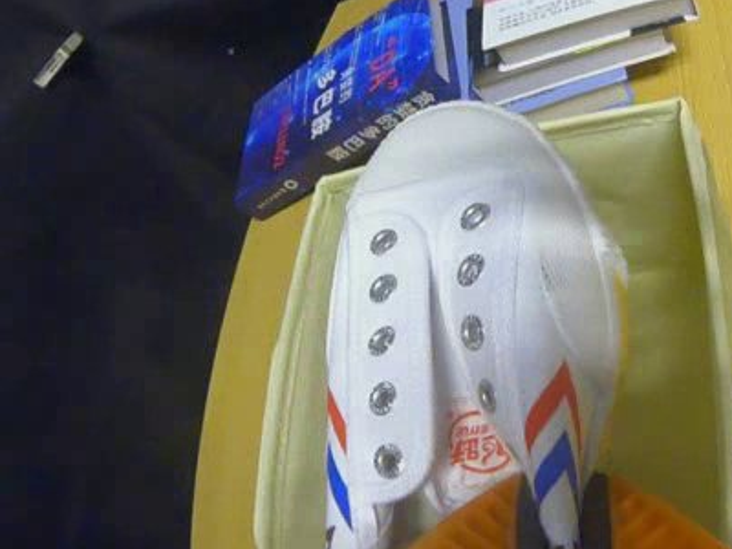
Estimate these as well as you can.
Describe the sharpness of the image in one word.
blurry

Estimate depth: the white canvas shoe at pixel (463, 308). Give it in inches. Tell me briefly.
5.7 in from the camera.

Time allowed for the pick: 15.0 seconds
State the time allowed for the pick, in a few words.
15.0 seconds

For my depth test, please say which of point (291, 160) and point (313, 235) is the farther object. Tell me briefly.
Farther: point (291, 160)

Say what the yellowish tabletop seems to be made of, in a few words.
light-coloured wood

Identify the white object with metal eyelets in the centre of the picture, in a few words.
a white shoe

